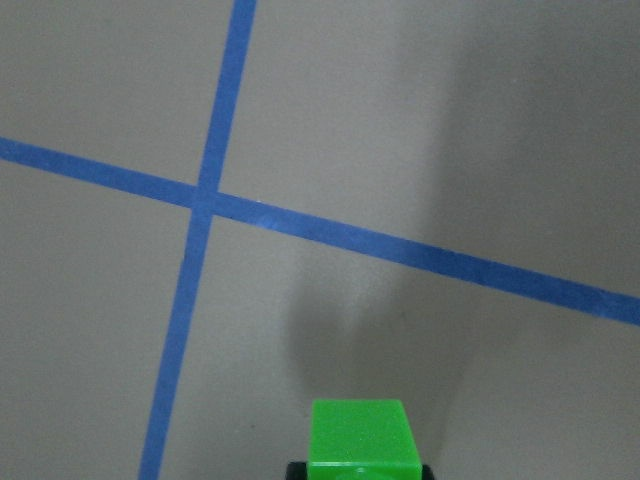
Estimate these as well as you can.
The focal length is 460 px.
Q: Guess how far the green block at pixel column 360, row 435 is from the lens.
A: 5in
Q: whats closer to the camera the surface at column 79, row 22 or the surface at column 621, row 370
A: the surface at column 621, row 370
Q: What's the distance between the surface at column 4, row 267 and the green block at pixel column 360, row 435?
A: 7in
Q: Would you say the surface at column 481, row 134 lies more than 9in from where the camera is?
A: no
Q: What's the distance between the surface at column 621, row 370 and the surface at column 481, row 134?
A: 4in
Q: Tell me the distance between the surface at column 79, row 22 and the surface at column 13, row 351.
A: 6in
